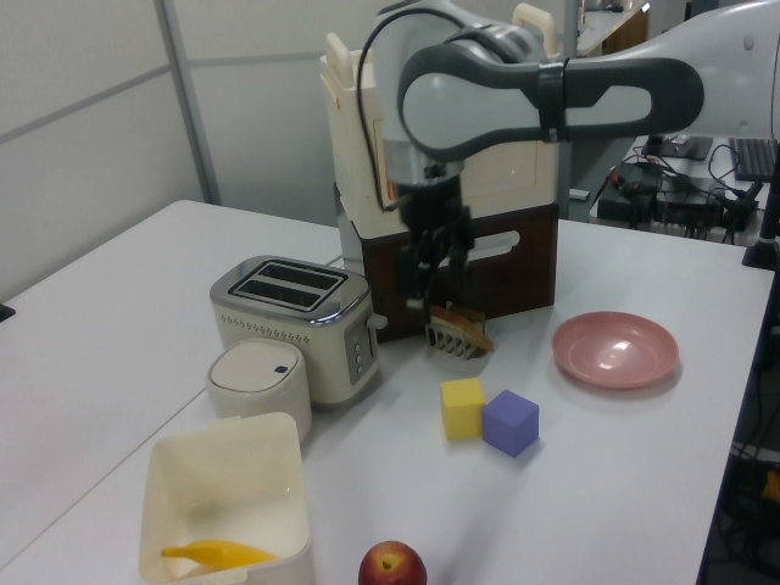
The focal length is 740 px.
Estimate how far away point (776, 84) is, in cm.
56.4
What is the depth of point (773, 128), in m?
0.591
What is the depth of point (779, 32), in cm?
56.1
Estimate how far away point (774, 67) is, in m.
0.562
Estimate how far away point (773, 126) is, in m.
0.588
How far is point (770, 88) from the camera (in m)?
0.567
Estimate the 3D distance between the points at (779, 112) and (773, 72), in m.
0.032
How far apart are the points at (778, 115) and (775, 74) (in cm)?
3.2
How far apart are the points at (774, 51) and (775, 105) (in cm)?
4.0
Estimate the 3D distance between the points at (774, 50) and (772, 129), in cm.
6.3
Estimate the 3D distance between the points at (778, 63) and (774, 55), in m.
0.007
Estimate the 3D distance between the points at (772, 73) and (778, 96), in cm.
1.8
